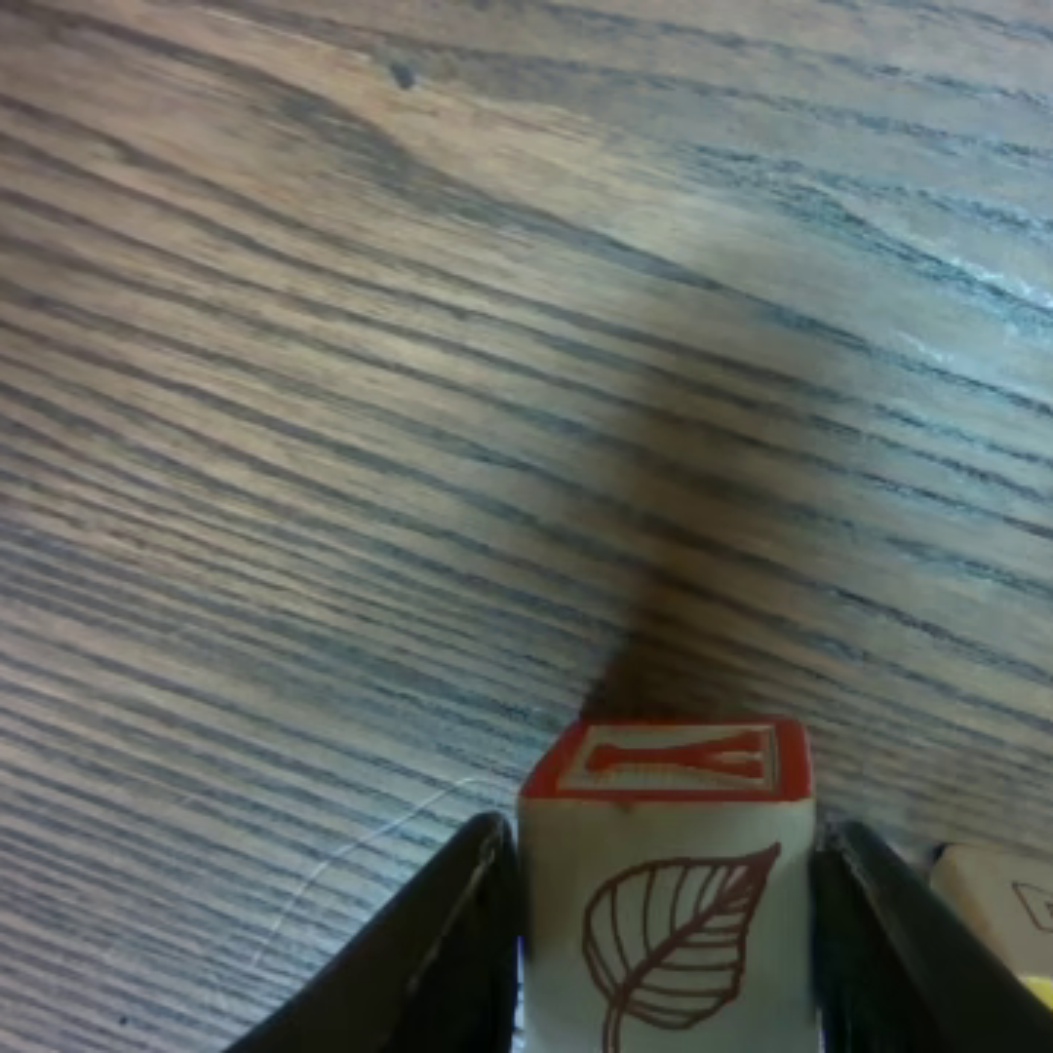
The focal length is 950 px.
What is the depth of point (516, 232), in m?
0.119
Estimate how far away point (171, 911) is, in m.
0.130
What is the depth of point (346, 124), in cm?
12.0
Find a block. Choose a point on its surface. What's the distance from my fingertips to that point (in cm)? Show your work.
Where the fingertips would meet: at (665, 870), depth ~ 9.5 cm
Block: at (665, 805), depth ~ 8.6 cm
Ahead = object depth - fingertip depth = 8.6 - 9.5 = -0.9 cm
Right of the fingertips ~ 0.0 cm
Down from the fingertips ~ -0.9 cm
Straight-line distance = sqrt(ahead**2 + right**2 + down**2) = sqrt((-0.9)**2 + 0.0**2 + (-0.9)**2) = 1.3 cm
